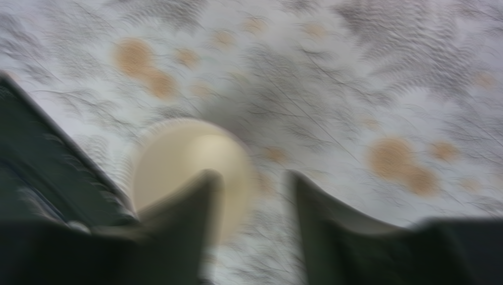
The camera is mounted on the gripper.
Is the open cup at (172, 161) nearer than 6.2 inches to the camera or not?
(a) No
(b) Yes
a
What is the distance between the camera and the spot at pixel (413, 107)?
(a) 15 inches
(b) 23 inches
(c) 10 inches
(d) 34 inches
c
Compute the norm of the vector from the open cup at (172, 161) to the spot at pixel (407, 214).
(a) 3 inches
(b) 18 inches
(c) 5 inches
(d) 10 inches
d
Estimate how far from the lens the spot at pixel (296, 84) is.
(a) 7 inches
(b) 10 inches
b
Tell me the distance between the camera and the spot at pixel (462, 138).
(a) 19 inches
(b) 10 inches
b
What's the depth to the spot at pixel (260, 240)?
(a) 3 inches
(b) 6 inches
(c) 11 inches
c
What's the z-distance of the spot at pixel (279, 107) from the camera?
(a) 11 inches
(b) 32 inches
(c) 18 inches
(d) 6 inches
a
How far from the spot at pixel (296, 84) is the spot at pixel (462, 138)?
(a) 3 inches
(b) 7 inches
b
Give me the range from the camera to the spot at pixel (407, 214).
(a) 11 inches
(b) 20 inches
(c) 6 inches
a
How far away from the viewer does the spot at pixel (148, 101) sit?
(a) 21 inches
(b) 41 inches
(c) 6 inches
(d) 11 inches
d
